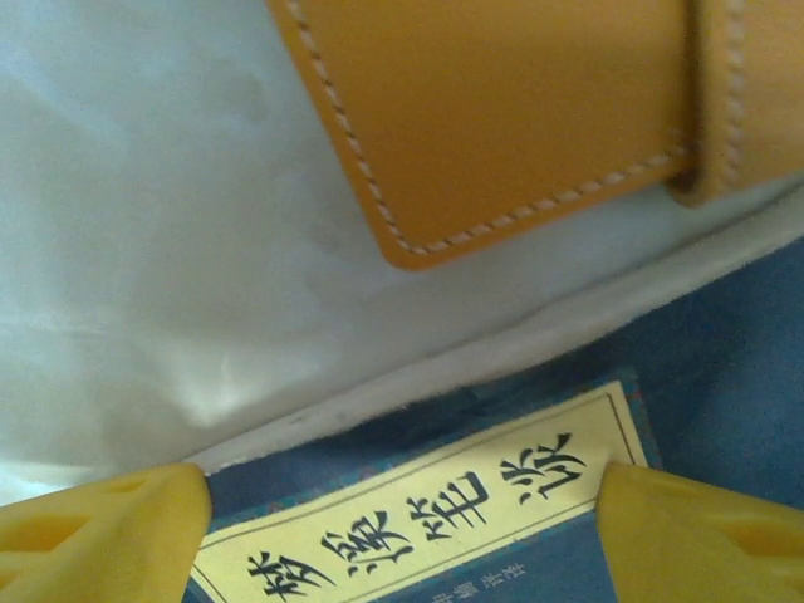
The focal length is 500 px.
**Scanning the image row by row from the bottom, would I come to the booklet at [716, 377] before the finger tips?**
No.

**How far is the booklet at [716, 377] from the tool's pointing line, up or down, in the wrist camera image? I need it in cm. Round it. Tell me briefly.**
Just 2 cm up.

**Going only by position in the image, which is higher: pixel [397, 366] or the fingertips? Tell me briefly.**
Pixel [397, 366] is higher in the image.

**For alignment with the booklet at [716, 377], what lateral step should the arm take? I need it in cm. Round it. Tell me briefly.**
Something like 6 cm to the right.

